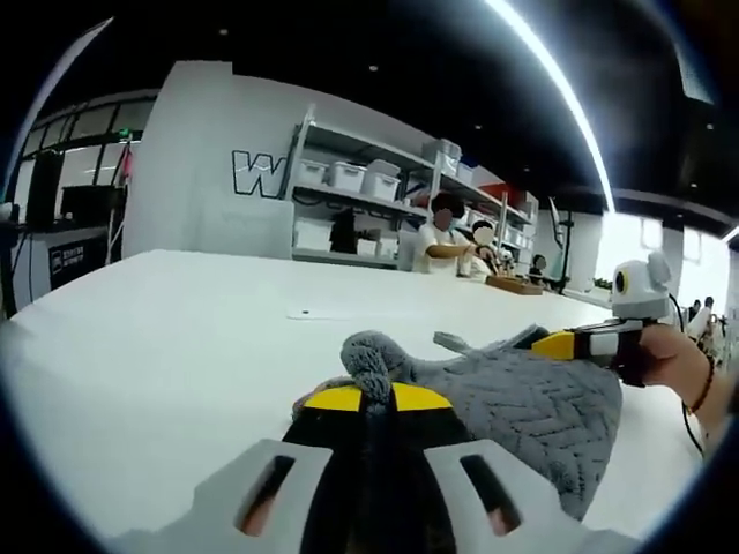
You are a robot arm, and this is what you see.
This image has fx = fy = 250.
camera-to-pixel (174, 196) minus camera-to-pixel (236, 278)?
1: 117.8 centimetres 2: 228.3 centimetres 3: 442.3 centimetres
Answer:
1
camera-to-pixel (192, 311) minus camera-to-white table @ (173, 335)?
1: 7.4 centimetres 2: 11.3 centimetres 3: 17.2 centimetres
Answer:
1
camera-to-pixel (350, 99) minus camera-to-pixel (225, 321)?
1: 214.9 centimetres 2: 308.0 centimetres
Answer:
1
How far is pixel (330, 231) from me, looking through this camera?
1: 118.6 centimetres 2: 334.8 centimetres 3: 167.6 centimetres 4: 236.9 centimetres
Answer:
4
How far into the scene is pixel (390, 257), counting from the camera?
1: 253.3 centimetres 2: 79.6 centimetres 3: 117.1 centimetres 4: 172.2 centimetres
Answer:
1
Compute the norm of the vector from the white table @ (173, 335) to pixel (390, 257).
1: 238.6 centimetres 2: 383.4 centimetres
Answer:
1
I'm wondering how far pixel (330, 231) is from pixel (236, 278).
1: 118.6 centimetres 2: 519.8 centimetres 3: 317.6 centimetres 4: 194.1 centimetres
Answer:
4
